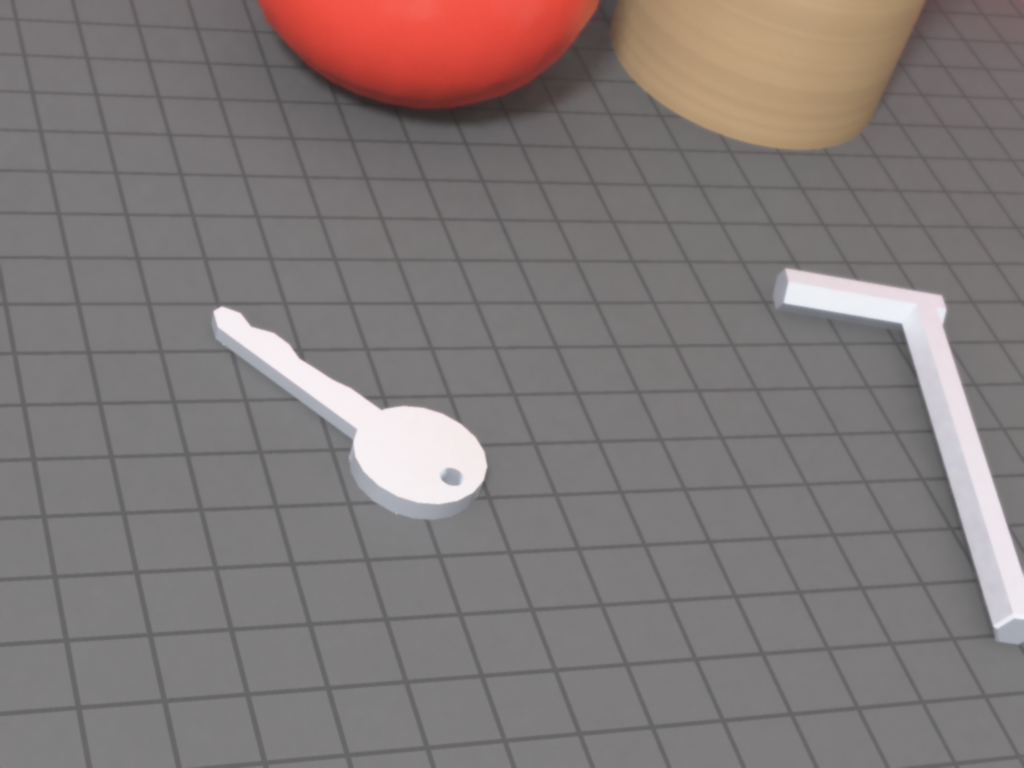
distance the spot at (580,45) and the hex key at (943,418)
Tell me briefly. Close to 12 cm.
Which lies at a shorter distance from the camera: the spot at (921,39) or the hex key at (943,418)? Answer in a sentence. I'd say the hex key at (943,418).
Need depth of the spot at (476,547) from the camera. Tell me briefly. Estimated at 31 cm.
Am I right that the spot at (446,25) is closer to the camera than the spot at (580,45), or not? Yep
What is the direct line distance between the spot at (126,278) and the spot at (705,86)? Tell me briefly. 13 cm or so.
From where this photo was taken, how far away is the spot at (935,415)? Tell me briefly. Approximately 35 cm.
